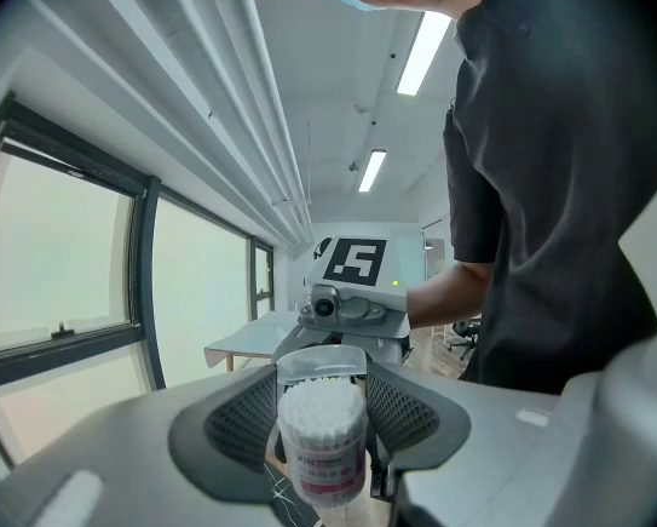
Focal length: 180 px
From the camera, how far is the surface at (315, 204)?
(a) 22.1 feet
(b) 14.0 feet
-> (b) 14.0 feet
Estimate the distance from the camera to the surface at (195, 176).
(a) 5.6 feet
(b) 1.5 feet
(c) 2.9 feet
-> (c) 2.9 feet
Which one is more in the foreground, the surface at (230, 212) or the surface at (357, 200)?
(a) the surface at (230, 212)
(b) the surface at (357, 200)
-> (a) the surface at (230, 212)
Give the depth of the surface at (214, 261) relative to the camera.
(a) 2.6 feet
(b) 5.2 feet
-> (b) 5.2 feet
